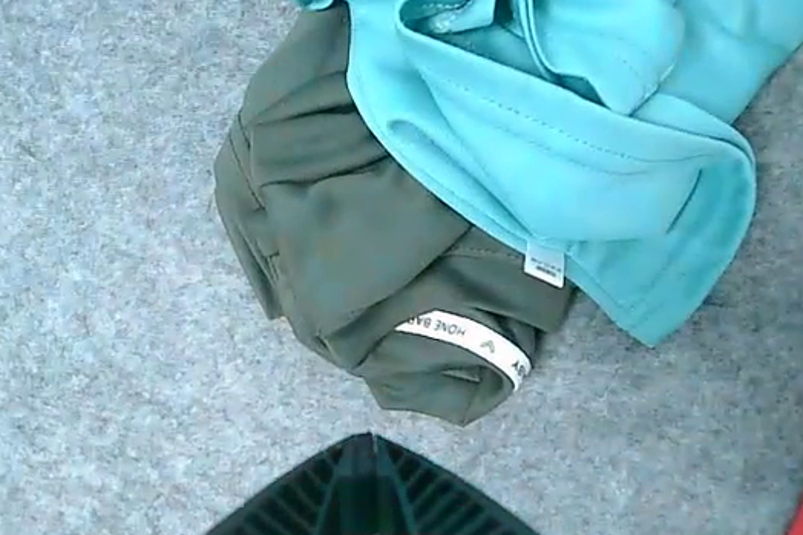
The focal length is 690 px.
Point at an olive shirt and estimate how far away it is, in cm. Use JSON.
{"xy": [370, 259], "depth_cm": 23.0}
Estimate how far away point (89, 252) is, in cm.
27.7
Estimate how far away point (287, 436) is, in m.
0.27
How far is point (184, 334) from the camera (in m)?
0.28
